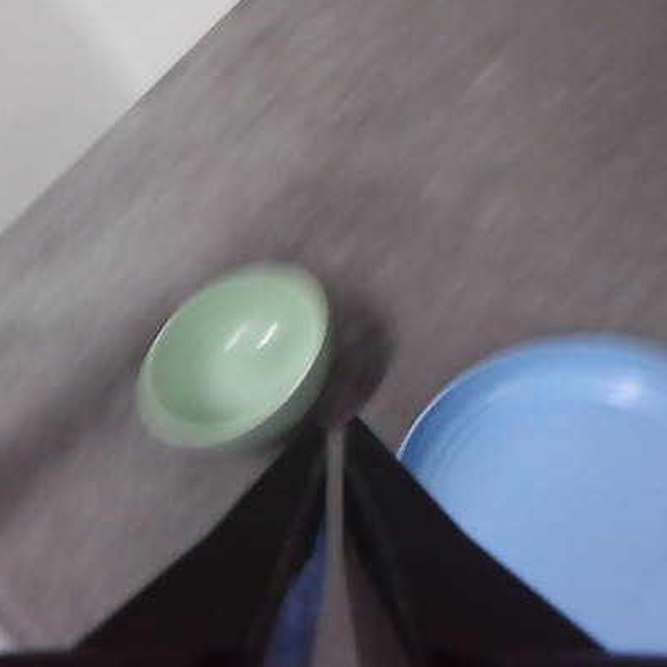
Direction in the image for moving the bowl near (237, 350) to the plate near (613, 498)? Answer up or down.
Down.
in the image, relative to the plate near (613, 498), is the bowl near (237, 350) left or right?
Left.
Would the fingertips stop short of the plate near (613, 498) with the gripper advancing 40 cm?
No.
